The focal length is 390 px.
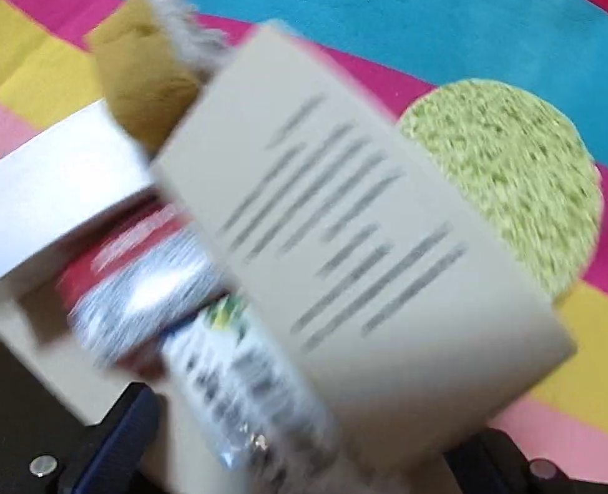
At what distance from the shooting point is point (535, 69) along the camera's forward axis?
113mm

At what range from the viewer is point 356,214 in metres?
0.069

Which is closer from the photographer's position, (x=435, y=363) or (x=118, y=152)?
(x=435, y=363)

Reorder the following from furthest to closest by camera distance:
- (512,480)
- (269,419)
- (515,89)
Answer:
(515,89), (269,419), (512,480)

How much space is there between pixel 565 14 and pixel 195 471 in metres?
0.207

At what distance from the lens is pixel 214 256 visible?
0.270ft

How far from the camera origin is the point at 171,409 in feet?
0.359

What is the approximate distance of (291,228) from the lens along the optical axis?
0.241ft

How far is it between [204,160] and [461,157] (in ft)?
0.260

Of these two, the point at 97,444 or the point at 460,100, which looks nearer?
the point at 97,444

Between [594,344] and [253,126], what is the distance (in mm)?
133

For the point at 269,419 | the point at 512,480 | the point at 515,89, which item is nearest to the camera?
the point at 512,480

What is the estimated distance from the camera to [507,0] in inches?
4.39

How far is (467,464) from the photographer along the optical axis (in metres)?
0.078

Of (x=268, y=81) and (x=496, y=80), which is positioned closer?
(x=268, y=81)

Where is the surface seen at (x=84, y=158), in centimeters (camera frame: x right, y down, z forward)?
(-6.3, -2.7, 9.7)

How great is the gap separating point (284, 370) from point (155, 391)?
0.174 feet

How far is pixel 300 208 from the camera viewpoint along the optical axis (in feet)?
0.240

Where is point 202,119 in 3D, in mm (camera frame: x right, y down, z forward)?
(-23, -30, 84)

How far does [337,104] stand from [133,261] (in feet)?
0.222

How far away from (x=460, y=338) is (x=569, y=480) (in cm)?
4.8

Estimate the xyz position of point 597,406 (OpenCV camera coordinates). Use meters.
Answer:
(0.106, 0.054, 0.099)

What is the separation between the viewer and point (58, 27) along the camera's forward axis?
0.142 meters
